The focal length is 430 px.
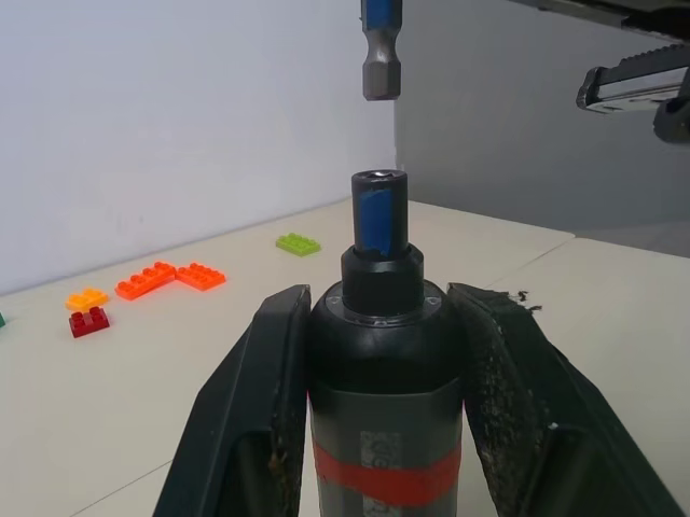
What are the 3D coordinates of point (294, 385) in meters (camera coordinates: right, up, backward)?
(-0.008, -0.021, -0.071)

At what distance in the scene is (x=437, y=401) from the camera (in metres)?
0.079

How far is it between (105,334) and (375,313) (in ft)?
1.308

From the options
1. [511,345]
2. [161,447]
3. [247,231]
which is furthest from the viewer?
[247,231]

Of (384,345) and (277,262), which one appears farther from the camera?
(277,262)

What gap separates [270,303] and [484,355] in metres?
0.042

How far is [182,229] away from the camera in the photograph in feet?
2.076

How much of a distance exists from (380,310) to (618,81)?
4.05 inches

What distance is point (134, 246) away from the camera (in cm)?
59.5

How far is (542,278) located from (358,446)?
41.1cm

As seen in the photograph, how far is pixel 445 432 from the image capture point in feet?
0.272

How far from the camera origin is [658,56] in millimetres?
108

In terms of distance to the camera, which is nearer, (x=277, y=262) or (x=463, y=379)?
(x=463, y=379)

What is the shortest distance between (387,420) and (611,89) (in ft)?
0.378

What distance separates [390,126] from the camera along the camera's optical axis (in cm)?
83.6

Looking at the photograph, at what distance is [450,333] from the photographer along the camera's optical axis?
0.268 feet

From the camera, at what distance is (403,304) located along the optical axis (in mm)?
81

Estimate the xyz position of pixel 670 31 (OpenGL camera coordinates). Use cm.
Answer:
(7.3, 5.2, -9.5)

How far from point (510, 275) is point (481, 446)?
40.3cm

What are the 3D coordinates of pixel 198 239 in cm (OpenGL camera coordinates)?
(-22.4, 3.2, -65.2)

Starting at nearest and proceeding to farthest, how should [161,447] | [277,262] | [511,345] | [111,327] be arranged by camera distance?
[511,345], [161,447], [111,327], [277,262]

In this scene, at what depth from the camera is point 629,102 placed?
0.118 m

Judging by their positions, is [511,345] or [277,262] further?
[277,262]
